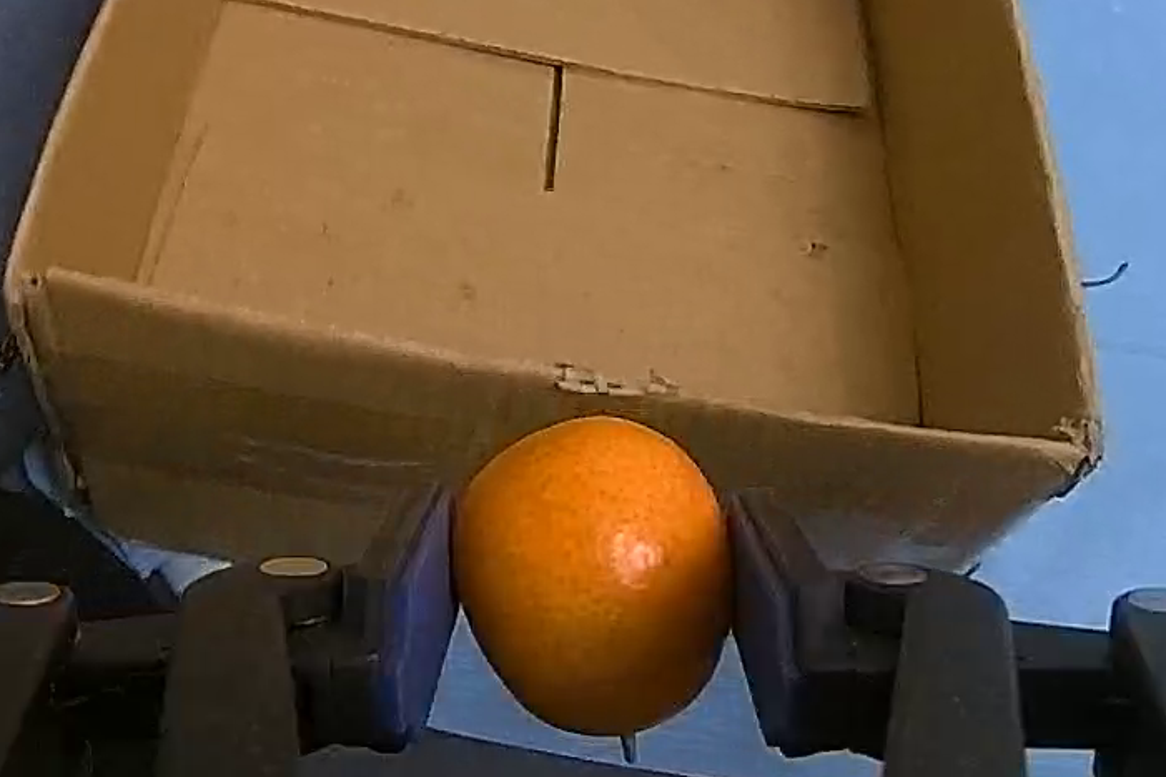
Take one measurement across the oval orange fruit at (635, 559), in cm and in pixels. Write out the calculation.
True span ~ 3.1 cm
Edges: (474, 633), (723, 520)
Apparent span = sqrt((723 - 474)**2 + (633 - 520)**2) = 273 px
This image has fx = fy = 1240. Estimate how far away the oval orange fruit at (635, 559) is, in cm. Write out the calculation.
Distance = focal length * true span / apparent span = 1240 * 3.1 / 273 = 14.1 cm
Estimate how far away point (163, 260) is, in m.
0.38
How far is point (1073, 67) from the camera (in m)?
0.58
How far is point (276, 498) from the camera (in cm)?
32.4
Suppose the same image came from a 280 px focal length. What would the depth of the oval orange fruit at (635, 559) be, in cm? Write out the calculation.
Distance = focal length * true span / apparent span = 280 * 3.1 / 273 = 3.2 cm
